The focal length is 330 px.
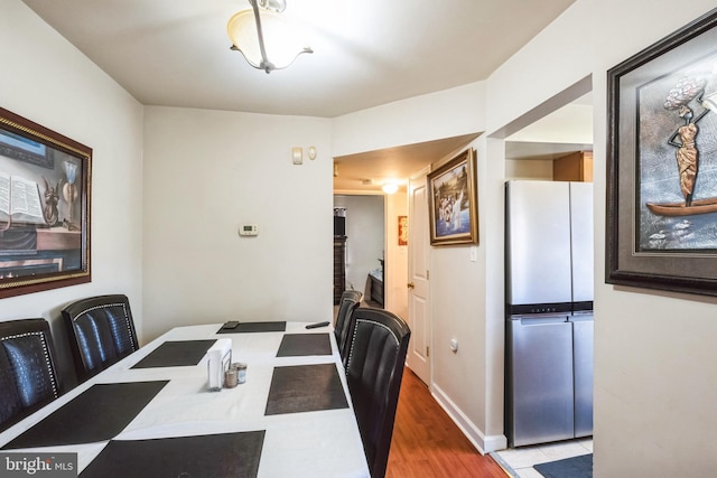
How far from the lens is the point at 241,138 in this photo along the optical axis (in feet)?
8.35

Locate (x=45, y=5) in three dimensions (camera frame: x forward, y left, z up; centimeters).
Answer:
(139, 132, 99)

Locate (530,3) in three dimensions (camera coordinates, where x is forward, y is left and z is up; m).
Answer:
(1.38, -0.72, 0.98)

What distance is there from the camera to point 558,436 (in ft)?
7.04

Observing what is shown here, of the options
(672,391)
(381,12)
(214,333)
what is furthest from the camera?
(214,333)

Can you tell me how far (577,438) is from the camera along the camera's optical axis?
7.16 ft

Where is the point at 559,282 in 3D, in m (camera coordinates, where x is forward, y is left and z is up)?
(2.14, -1.30, -0.28)

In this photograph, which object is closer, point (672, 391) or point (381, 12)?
point (672, 391)

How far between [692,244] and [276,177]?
7.71 ft

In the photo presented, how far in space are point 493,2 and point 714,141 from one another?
949 millimetres

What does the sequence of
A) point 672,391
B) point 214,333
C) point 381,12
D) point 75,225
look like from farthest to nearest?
point 214,333, point 75,225, point 381,12, point 672,391

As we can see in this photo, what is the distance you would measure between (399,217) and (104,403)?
141 inches

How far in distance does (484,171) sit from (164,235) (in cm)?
229

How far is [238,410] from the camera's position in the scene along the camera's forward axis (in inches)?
41.6

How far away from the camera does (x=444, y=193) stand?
8.41 ft

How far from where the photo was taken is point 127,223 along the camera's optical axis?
2.21 m

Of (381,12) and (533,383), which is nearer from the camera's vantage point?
(381,12)

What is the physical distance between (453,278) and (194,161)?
213 cm

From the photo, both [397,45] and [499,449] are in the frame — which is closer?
[397,45]

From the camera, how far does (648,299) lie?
3.53 ft

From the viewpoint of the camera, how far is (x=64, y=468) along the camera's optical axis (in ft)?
2.54

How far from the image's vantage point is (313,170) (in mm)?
2645

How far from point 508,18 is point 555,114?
0.99 m
